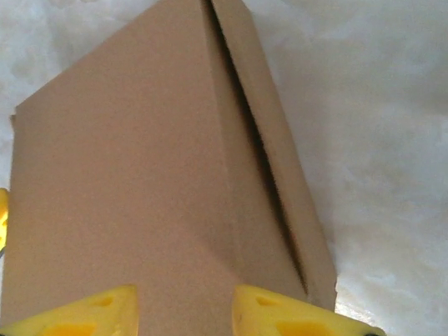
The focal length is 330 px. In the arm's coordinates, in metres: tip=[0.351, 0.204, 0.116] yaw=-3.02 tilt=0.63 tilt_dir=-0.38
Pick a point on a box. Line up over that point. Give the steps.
Box: at (142, 156)
Where the gripper would land: (208, 281)
Error right in the picture ≈ -0.039 m
Error up in the picture ≈ 0.037 m
Picture right, in the arm's axes = (cos(yaw), sin(yaw)) = (cos(-3.02), sin(-3.02)) = (-0.993, -0.121)
Picture up, in the arm's axes = (-sin(yaw), cos(yaw)) = (0.121, -0.993)
Move = error right × picture right + error up × picture up = -0.039 × (-0.993, -0.121) + 0.037 × (0.121, -0.993) = (0.043, -0.032) m
New position = tip + move = (0.351, 0.204) + (0.043, -0.032) = (0.394, 0.172) m
Distance to move = √(0.043² + (-0.032)²) = 0.054 m
Lined up already (within 0.02 m)? 0.054 ≥ 0.02, so no
